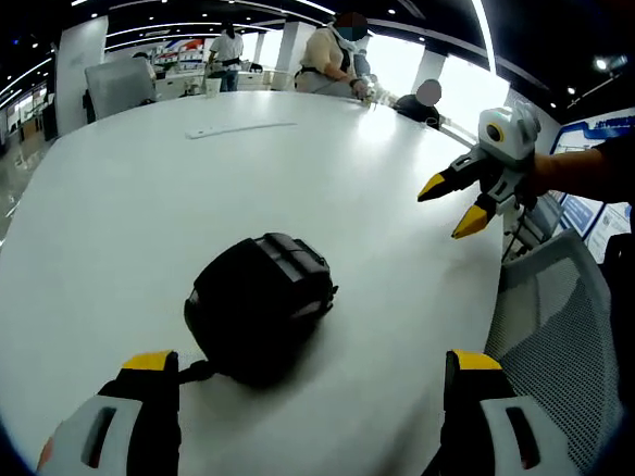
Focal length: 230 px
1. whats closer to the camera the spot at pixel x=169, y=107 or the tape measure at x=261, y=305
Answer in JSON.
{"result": "tape measure at x=261, y=305"}
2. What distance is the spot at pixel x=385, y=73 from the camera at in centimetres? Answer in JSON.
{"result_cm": 410.2}
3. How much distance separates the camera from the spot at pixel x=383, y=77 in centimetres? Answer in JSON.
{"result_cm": 419.1}
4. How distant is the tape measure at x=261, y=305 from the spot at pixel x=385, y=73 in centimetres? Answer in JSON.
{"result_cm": 574.7}
